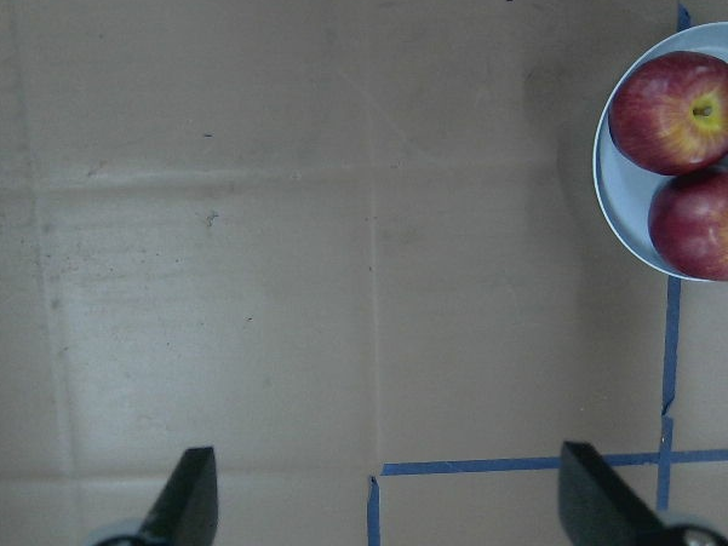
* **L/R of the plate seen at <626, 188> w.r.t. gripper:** right
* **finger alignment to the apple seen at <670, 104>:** right 190 millimetres, up 134 millimetres
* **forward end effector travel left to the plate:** 258 millimetres
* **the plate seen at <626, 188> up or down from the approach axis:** up
